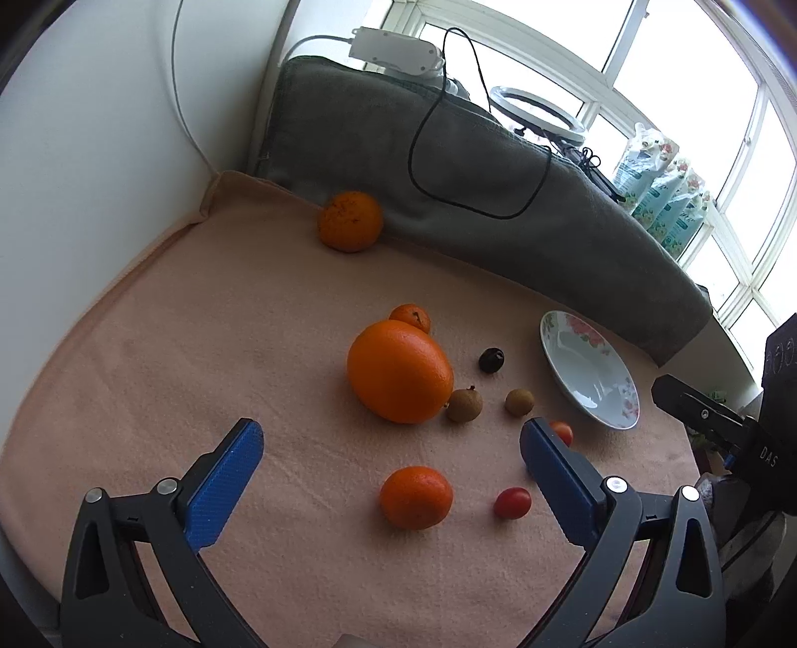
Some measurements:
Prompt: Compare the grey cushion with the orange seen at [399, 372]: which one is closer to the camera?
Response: the orange

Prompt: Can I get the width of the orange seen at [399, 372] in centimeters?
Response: about 7.3 cm

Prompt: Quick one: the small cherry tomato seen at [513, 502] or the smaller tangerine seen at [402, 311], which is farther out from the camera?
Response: the smaller tangerine

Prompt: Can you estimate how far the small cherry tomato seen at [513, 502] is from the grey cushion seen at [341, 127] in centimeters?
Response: about 39.8 cm

